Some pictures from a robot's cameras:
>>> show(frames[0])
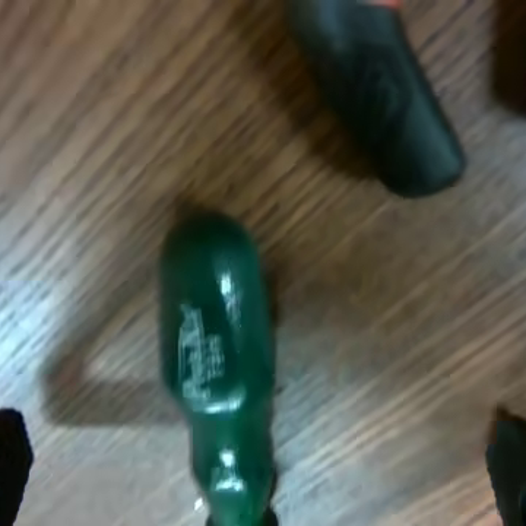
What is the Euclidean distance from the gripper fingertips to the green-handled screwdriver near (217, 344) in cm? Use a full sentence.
From the end effector fingertips to the green-handled screwdriver near (217, 344) it is 3.2 centimetres.
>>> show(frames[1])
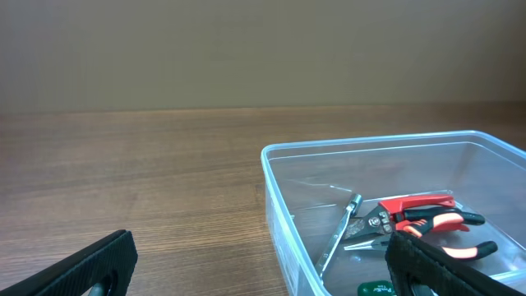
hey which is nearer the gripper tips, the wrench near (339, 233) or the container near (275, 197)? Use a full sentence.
Checking the wrench near (339, 233) against the container near (275, 197), the one nearer my gripper is the container.
